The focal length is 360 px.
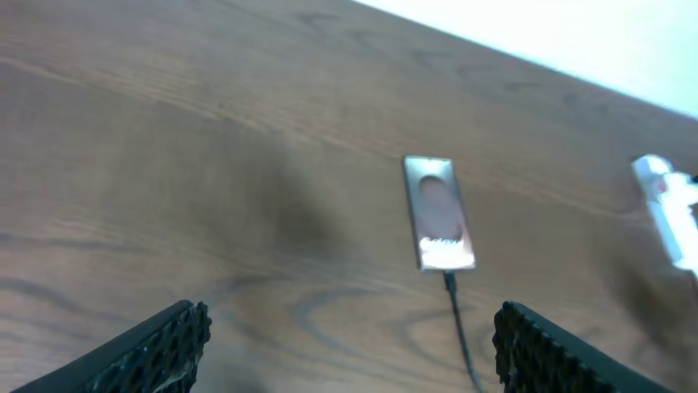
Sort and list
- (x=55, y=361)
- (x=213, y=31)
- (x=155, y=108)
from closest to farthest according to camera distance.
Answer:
1. (x=55, y=361)
2. (x=155, y=108)
3. (x=213, y=31)

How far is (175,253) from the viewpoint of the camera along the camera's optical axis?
1.167ft

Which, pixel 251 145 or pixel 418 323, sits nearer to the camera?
pixel 418 323

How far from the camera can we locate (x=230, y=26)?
20.72 inches

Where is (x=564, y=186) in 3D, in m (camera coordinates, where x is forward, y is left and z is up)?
(0.571, -0.344, 0.018)

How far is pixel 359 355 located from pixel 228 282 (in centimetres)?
15.2

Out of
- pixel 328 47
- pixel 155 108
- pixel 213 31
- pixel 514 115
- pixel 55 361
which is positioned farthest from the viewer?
pixel 514 115

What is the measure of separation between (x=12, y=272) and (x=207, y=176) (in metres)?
0.188

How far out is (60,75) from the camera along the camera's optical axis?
16.14 inches

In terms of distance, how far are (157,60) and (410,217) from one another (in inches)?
15.27

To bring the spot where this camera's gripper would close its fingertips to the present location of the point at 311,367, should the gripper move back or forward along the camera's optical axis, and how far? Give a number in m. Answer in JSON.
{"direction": "forward", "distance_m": 0.248}

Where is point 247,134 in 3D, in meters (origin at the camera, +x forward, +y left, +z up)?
(0.445, 0.132, 0.078)

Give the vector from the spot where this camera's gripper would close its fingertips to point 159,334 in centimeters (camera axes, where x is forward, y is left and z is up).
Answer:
(-1.7, 4.2, 0.3)

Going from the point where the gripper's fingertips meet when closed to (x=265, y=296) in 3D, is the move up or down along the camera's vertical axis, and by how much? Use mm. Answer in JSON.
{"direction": "down", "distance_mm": 67}

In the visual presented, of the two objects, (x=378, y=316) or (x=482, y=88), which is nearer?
(x=378, y=316)

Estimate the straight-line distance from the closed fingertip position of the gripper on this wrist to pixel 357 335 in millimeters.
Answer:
295

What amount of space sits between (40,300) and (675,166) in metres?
1.005

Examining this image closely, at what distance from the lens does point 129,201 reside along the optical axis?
366 mm

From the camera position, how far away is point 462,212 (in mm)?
480

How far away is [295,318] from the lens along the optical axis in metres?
0.359

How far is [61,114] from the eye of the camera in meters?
0.389

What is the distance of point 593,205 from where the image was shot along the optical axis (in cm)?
57.0

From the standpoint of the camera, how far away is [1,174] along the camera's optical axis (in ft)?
1.128

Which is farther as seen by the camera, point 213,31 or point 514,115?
point 514,115

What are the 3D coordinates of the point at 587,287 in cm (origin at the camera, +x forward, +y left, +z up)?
(48.5, -32.5, -12.5)

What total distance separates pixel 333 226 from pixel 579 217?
1.303 feet

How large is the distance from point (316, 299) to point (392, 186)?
0.593 ft
